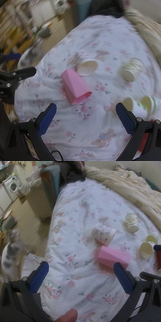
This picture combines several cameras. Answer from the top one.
Input: the pink faceted cup near (75,88) how wide
Use cm. Use a full sentence.
Output: The pink faceted cup near (75,88) is roughly 6.3 cm across.
Input: How much length does the pink faceted cup near (75,88) have? Use cm. Use a full sentence.
Output: Measured end to end, the pink faceted cup near (75,88) is approximately 10.8 cm.
